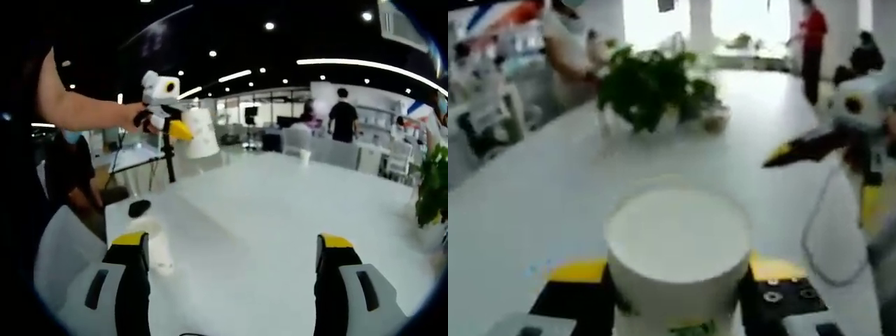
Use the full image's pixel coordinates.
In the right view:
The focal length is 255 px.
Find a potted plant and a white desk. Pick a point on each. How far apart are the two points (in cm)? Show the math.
Potted plant: at (651, 91), depth ≈ 68.6 cm
White desk: at (537, 204), depth ≈ 57.0 cm
Gap across the image ≈ 41.1 cm
Depth gap = 68.6 − 57.0 = 11.6 cm
Straight-line distance = √(gap across the image² + depth gap²) = √(41.1² + 11.6²) = 42.7 cm
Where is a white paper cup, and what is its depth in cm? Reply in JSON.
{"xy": [677, 278], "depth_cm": 7.5}
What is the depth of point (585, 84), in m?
1.338
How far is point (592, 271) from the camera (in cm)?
9.8
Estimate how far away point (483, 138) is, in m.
2.187
